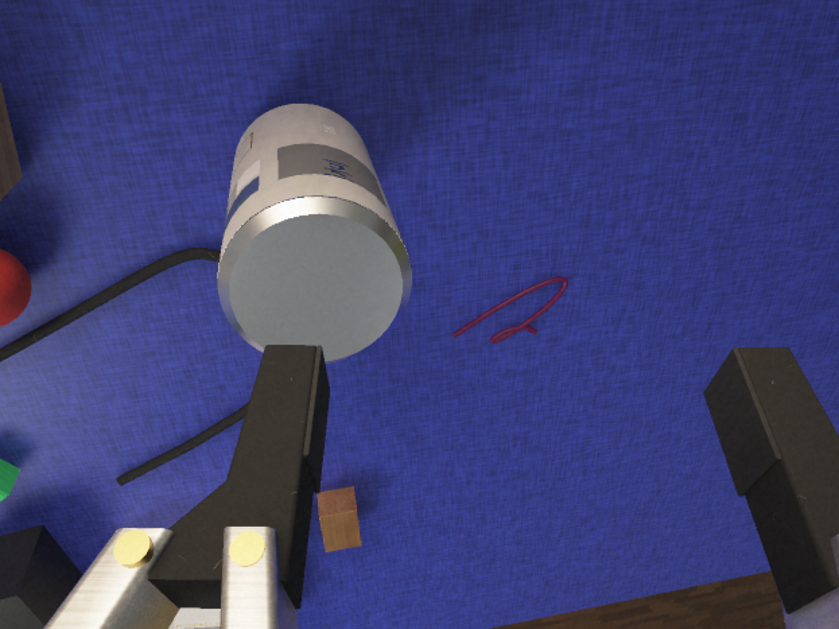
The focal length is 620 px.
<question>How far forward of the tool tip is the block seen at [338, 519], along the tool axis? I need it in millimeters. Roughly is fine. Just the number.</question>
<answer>98</answer>
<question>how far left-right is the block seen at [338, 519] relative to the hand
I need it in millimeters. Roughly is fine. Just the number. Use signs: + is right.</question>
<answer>-68</answer>
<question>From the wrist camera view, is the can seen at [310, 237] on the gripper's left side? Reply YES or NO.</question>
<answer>YES</answer>
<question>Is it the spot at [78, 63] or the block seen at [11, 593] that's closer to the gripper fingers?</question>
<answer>spot at [78, 63]</answer>
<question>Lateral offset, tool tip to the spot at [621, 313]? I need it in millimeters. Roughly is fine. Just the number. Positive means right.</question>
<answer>115</answer>
